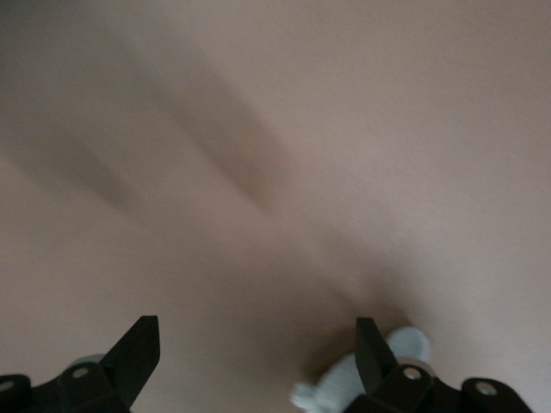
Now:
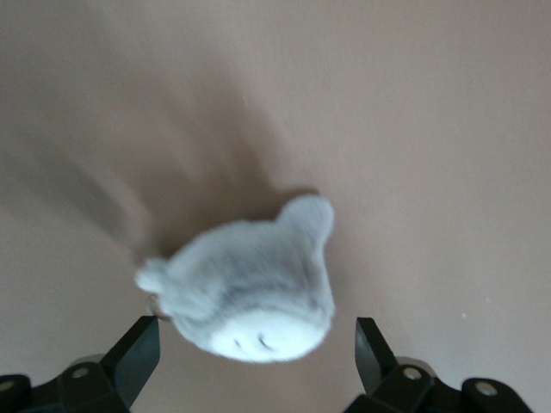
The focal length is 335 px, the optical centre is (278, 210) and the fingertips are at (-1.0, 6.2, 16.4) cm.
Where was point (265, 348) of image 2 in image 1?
out of view
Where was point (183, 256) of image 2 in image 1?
[324, 386]
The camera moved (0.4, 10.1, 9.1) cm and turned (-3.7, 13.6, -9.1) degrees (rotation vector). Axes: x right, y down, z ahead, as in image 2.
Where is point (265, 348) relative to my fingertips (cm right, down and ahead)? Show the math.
Same point in image 1: out of view, so can't triangulate
Depth by eye ≈ 19.3 cm
Right of the camera = (x − centre x) × depth / focal length = (265 − 278) × 19.3 / 335 = -0.7 cm
Down from the camera = (y − centre y) × depth / focal length = (348 − 210) × 19.3 / 335 = 8.0 cm
From the fingertips = (right, down, depth) − fingertips = (-0.7, 8.0, 19.3) − (-1.0, 6.2, 16.4) = (0.3, 1.8, 2.9) cm
If I closed now, would that point be between the fingertips? no
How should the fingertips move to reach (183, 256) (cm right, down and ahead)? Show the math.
Same point in image 1: (324, 386)
Lens distortion: small
With the camera's turn undone = (324, 386) rotated by (3.7, -13.6, 9.1) degrees = (218, 359)
Parallax in y = 359 − 256 = 103 px
Pixels from centre = 359 − 210 = 149 px
Depth = (focal length × move down − pixels from centre × move ahead) / parallax = (335 × 10.1 − 149 × 9.1) / 103 = (3383.5 − 1355.9) / 103 = 2027.6 / 103 = 19.7 cm
Right of the camera = (x − centre x) × depth / focal length = (183 − 278) × 19.7 / 335 = -5.6 cm
Down from the camera = (y − centre y) × depth / focal length = (256 − 210) × 19.7 / 335 = 2.7 cm
From the fingertips = (right, down, depth) − fingertips = (-5.6, 2.7, 19.7) − (-1.0, 6.2, 16.4) = (-4.6, -3.5, 3.3) cm
If I closed now, would that point be between the fingertips? no
